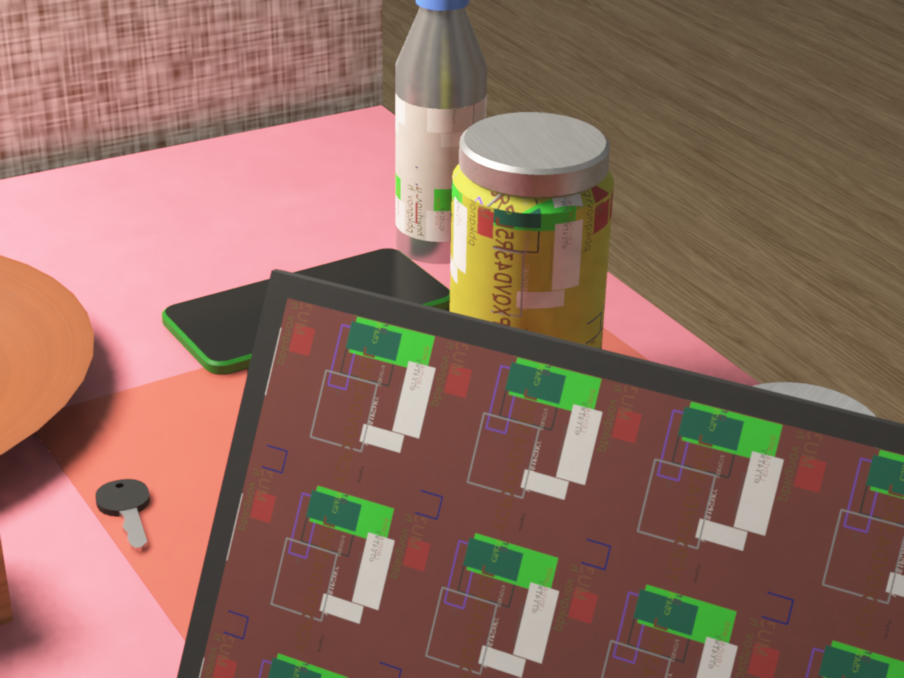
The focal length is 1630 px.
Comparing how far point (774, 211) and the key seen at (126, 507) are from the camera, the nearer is the key seen at (126, 507).
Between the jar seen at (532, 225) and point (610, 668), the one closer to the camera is point (610, 668).
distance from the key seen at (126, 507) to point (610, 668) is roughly 11.9 inches
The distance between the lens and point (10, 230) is 39.3 inches.
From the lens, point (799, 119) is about 112.6 inches away.
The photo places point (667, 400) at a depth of 20.5 inches.
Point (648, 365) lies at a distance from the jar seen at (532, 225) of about 9.0 inches.
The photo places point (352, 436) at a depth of 22.0 inches.
